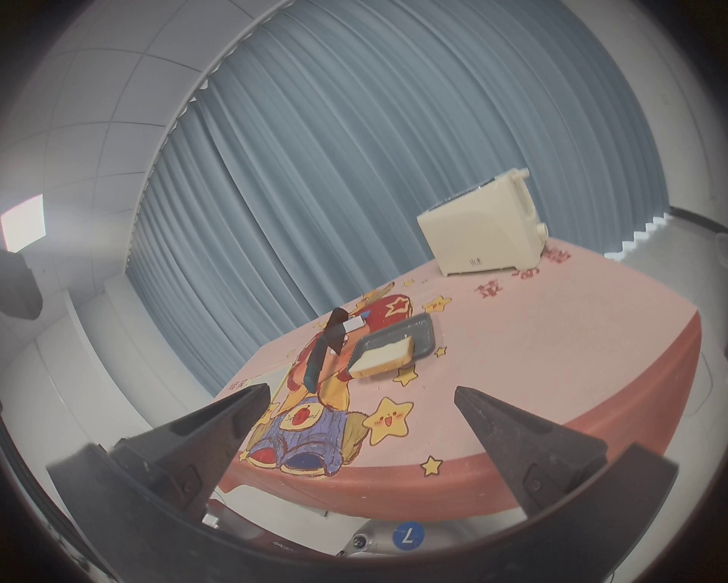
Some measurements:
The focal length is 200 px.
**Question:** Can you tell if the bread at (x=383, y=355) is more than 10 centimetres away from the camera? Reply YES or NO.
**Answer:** YES

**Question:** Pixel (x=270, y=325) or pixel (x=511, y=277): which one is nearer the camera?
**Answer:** Pixel (x=511, y=277)

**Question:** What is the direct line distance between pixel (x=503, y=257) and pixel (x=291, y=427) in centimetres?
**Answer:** 46.9 centimetres

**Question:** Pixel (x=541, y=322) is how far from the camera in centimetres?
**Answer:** 18.7 centimetres

